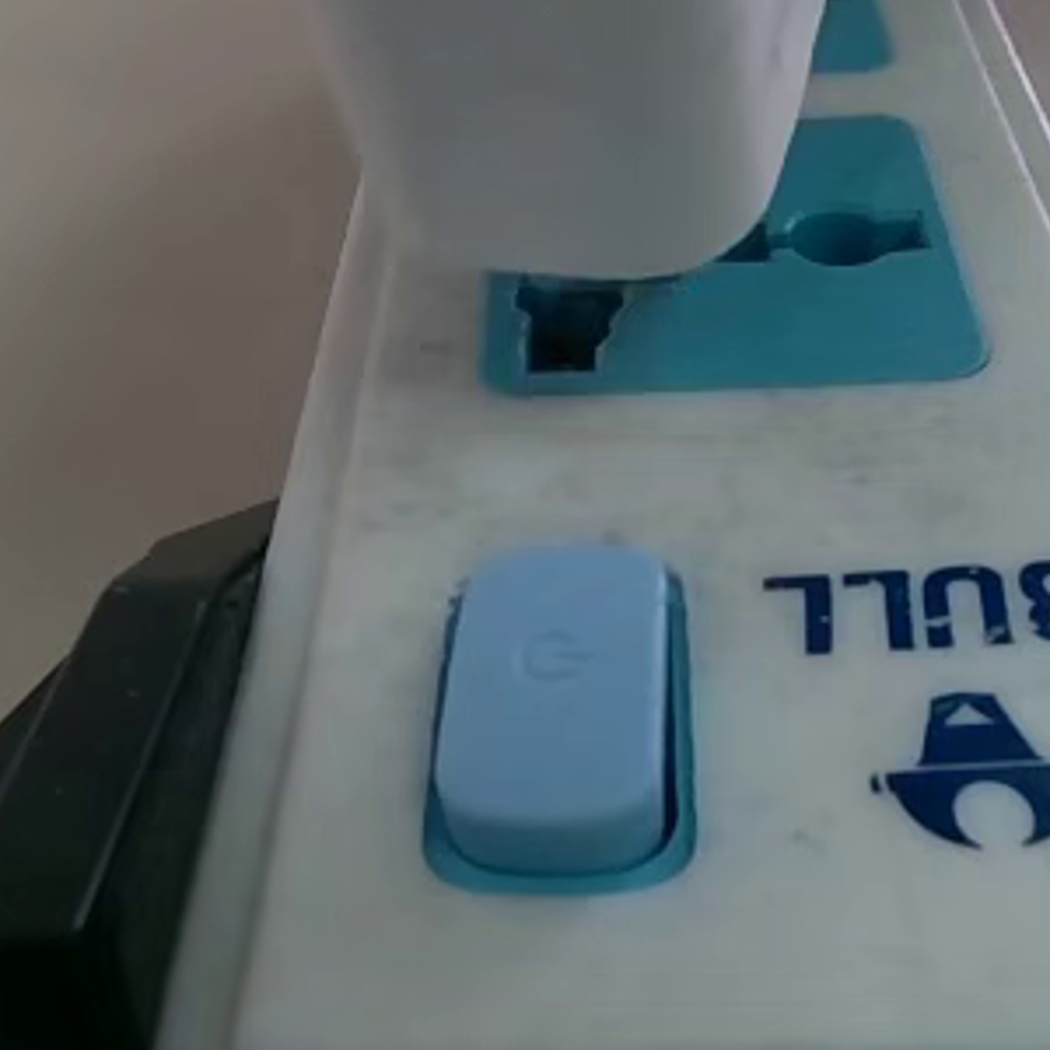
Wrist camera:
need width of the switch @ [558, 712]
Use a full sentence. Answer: A grasp on the switch @ [558, 712] requires a jaw opening of about 11 mm.
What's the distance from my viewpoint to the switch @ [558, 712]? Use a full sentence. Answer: The switch @ [558, 712] has a depth from the camera of 66 mm.
